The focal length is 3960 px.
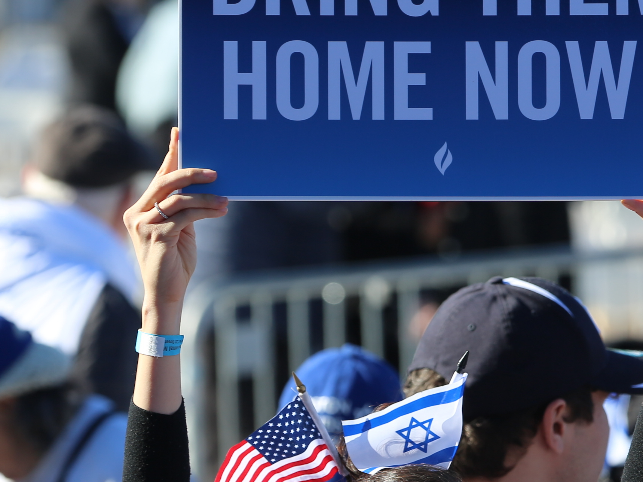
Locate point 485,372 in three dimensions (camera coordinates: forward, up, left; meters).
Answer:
(6.94, -0.23, -0.29)

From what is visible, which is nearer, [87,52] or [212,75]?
[212,75]

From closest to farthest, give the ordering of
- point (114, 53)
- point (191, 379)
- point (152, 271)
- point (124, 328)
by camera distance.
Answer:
point (152, 271)
point (124, 328)
point (191, 379)
point (114, 53)

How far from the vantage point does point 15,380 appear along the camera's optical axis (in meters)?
9.68

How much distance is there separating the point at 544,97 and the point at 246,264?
10.0 m

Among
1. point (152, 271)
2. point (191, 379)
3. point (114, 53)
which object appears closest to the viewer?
point (152, 271)

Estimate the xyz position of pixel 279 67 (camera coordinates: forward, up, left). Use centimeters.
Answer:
(650, 28, 7)

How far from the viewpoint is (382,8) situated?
653 cm

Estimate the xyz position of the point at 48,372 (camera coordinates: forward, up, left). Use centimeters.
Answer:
(977, -32, 67)

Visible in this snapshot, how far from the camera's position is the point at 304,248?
55.0 ft

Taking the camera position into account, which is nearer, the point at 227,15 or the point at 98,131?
the point at 227,15

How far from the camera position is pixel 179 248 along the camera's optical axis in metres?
6.30

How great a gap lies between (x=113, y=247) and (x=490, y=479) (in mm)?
5777

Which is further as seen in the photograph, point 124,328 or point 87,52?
point 87,52

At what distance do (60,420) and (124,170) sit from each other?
320cm

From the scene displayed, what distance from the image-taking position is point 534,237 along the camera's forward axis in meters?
18.2

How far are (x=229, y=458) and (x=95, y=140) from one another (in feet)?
19.7

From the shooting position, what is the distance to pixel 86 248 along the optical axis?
12.4m

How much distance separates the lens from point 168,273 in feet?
20.5

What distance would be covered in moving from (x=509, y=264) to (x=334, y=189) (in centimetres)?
972

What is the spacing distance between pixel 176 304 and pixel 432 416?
0.56m

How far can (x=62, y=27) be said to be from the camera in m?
24.8

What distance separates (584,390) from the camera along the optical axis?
7079 millimetres
